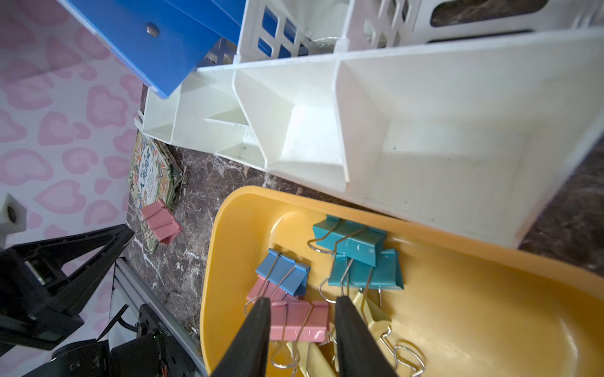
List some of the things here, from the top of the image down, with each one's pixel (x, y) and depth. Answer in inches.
- white plastic organizer: [473, 139]; 5.3 in
- blue binder clip: [361, 243]; 5.9 in
- blue binder clip: [387, 274]; 5.7 in
- blue binder clip: [290, 275]; 7.7 in
- yellow plastic bin: [472, 308]; 5.1 in
- yellow binder clip: [312, 363]; 6.8 in

